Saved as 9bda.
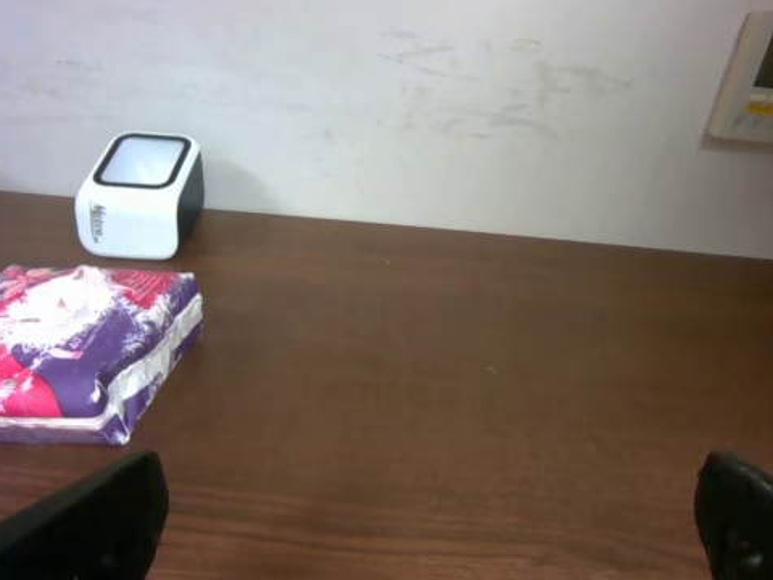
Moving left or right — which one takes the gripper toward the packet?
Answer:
left
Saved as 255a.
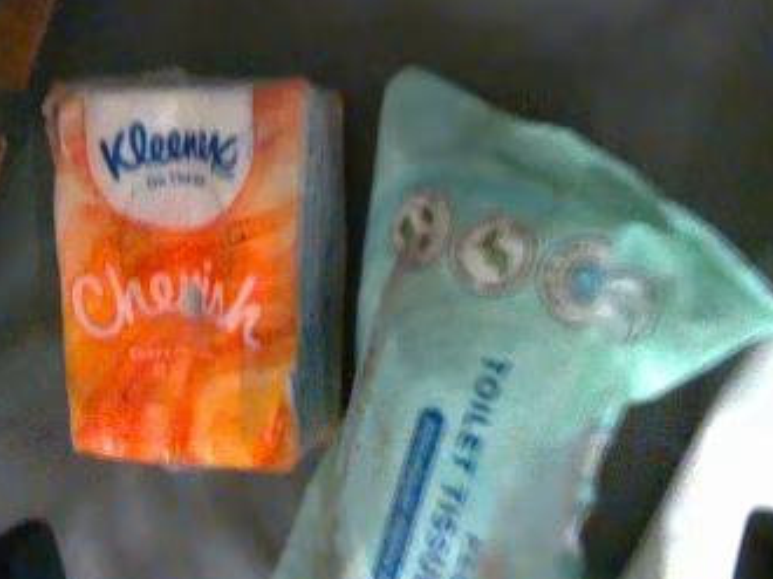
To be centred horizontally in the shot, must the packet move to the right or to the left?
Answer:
right
